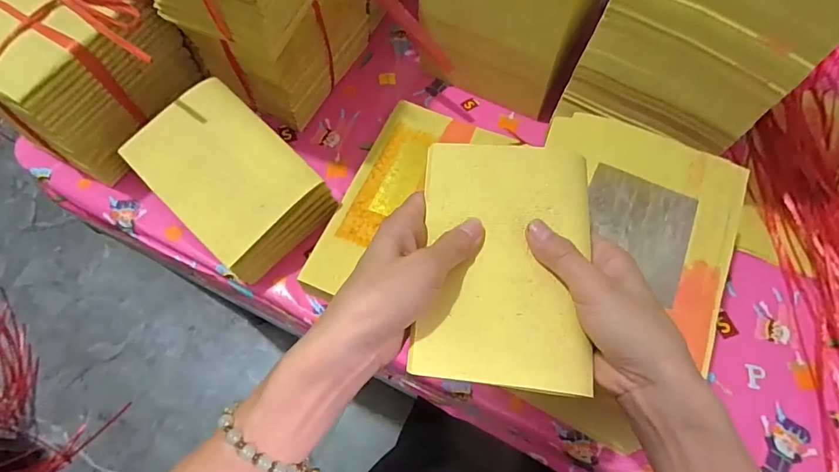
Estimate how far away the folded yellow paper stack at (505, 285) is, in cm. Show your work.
Opposite edges: (502, 145), (502, 387)
Real span ≈ 15.5 cm
Span in pixels = 387 - 145 = 242 px
Focal length ≈ 460 px
Depth = focal length · real span / span in pixels = 460 · 15.5 / 242 = 29.5 cm
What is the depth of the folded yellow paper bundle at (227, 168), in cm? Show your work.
Opposite edges: (163, 108), (295, 246)
Real span ≈ 18.7 cm
Span in pixels = √((295 - 163)² + (246 - 108)²) = 191 px
Depth = focal length · real span / span in pixels = 460 · 18.7 / 191 = 45.0 cm
